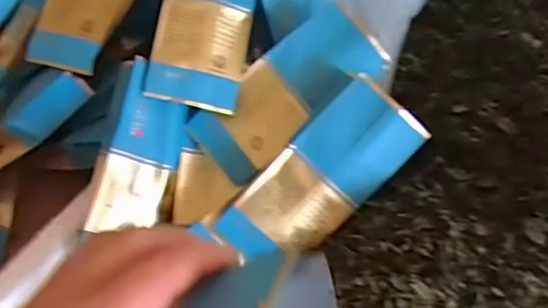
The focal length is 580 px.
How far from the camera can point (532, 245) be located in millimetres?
282

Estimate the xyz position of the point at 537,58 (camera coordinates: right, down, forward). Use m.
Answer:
(0.179, -0.065, 0.386)

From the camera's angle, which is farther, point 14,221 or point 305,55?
point 14,221

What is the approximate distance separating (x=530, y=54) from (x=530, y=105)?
0.071 m

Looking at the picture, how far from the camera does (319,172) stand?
0.340 metres

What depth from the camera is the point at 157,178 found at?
14.10 inches

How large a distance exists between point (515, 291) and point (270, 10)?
0.793ft

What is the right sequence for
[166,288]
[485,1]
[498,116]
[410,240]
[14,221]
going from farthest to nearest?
[485,1] → [14,221] → [498,116] → [410,240] → [166,288]

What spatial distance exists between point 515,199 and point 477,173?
29 millimetres

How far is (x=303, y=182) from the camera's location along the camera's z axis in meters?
0.340

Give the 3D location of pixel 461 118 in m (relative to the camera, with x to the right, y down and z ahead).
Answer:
(0.120, -0.023, 0.364)

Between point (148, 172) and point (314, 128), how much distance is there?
0.105 m

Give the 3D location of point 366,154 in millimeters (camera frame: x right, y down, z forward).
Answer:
(55, 0, 337)

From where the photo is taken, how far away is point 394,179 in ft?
1.120

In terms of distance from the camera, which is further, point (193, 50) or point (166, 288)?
point (193, 50)

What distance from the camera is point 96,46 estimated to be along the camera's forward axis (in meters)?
0.372

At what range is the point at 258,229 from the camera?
34.2 cm

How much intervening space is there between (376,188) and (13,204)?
0.834 ft

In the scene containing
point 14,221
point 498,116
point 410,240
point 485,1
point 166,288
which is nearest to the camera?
point 166,288

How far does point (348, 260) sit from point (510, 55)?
19.3 cm

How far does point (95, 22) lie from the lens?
38.2cm

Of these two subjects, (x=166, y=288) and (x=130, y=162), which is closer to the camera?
(x=166, y=288)

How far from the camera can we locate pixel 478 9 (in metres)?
0.494
